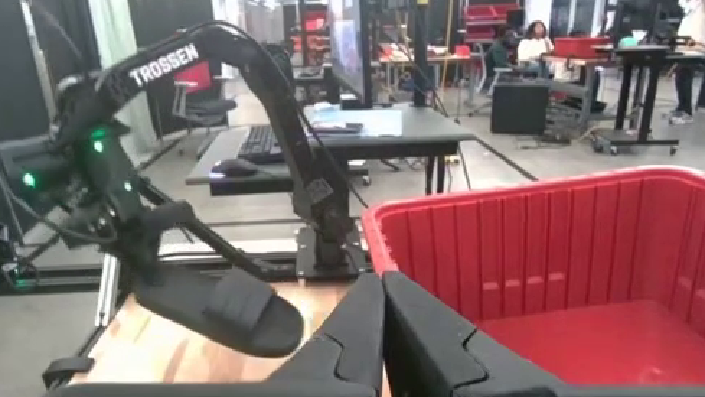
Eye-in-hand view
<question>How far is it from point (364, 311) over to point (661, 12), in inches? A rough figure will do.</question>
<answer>around 228 inches</answer>
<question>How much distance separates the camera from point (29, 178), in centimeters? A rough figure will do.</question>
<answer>around 52 centimeters</answer>
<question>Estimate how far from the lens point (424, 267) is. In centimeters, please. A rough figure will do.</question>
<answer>around 65 centimeters</answer>
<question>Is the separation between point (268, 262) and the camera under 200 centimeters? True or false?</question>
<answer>true</answer>
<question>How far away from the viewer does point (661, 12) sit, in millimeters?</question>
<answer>around 4668 millimeters</answer>
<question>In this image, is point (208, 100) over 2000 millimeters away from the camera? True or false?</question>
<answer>true</answer>
